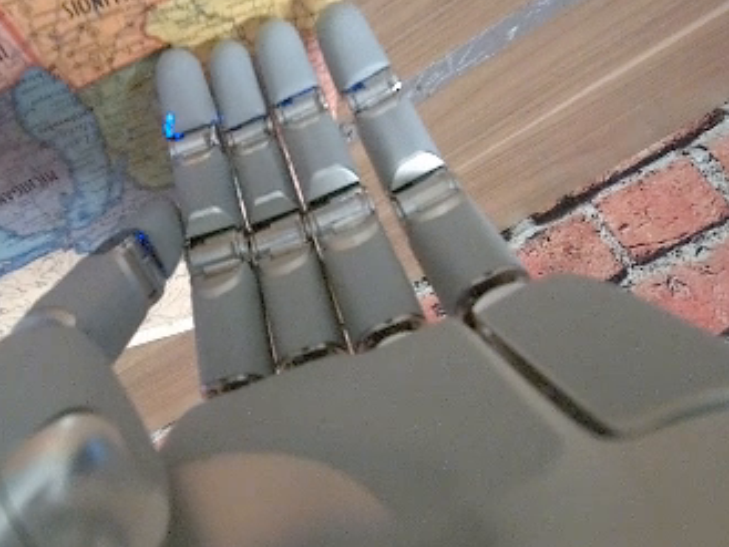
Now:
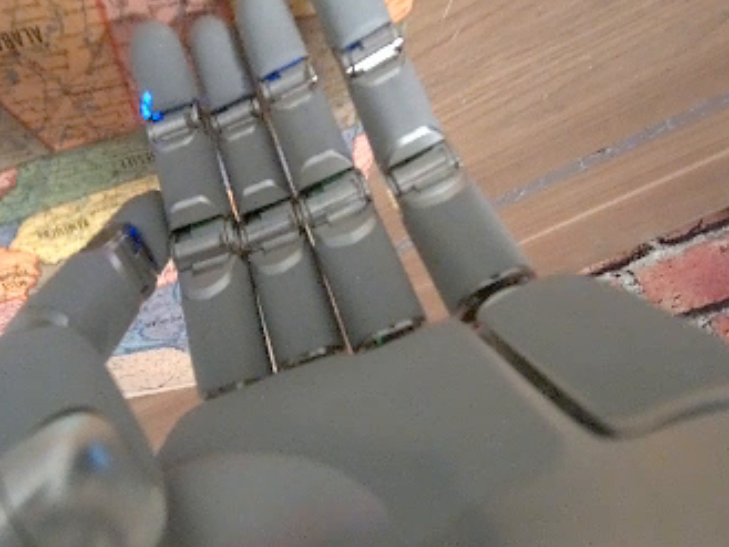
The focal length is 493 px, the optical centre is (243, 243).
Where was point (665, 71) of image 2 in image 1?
out of view
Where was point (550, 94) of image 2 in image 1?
out of view
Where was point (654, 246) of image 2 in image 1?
out of view
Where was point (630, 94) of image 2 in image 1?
out of view
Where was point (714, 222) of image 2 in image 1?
out of view
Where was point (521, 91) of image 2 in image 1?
out of view
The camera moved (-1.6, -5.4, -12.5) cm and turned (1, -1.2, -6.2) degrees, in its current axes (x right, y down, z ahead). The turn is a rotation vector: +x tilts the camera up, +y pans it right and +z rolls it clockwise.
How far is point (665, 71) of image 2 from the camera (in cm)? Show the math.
Same point in image 1: out of view, so can't triangulate
Estimated depth ≈ 26.8 cm
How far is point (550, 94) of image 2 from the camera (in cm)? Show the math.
Same point in image 1: out of view, so can't triangulate
Estimated depth ≈ 25.1 cm
